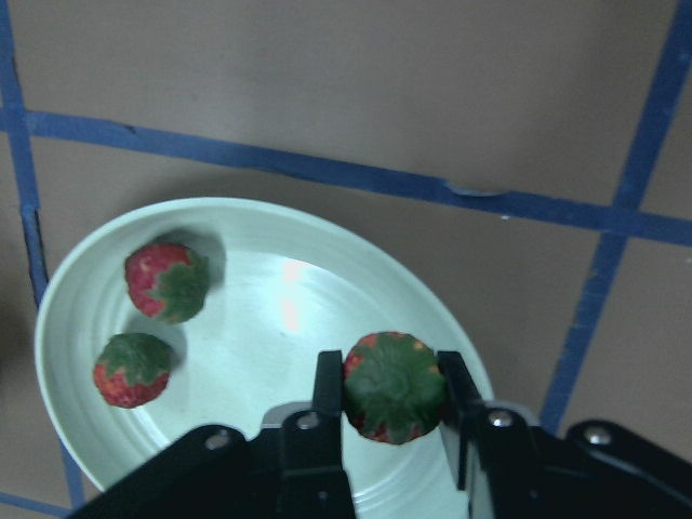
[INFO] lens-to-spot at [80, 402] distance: 23.6 centimeters
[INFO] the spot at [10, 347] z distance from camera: 25.6 centimeters
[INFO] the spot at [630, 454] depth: 9.8 centimeters
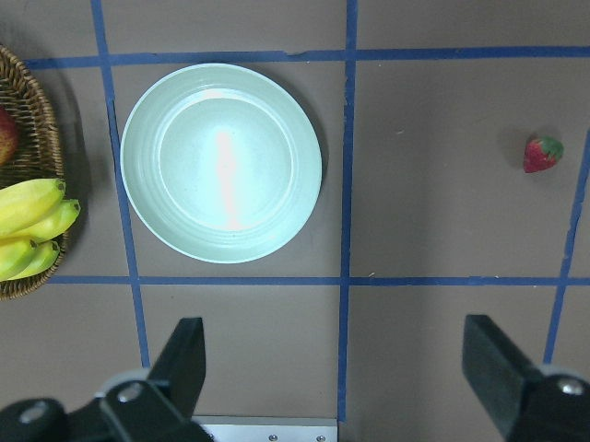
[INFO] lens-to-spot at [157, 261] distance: 48.4 centimeters
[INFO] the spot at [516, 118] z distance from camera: 42.2 centimeters
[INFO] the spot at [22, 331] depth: 51.9 centimeters
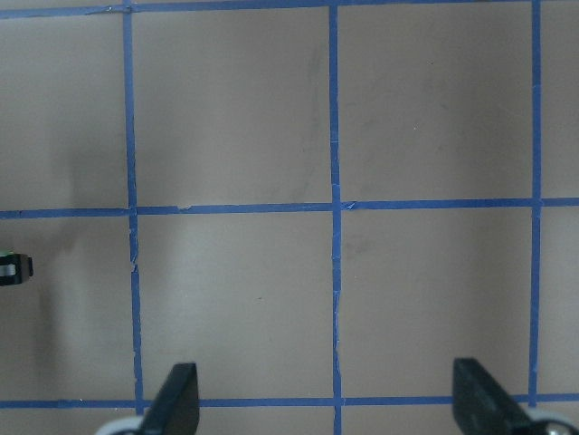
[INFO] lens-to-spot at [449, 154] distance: 49.6 centimeters
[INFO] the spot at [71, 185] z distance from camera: 50.4 centimeters
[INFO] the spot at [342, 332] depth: 51.0 centimeters
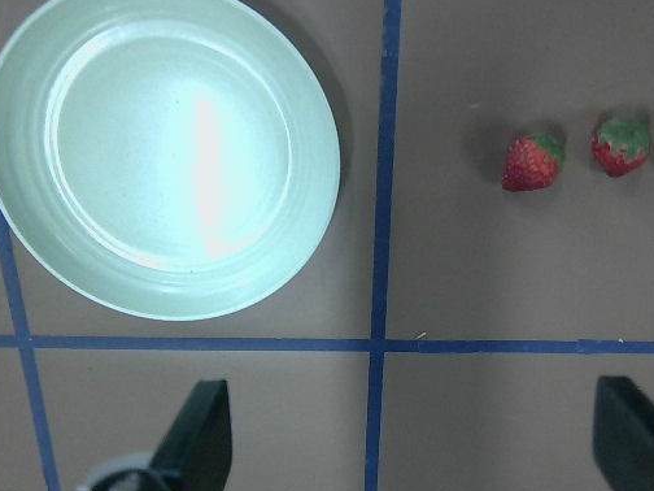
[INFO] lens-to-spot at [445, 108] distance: 35.3 centimeters
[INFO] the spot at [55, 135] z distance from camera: 35.9 centimeters
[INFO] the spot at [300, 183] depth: 36.0 centimeters
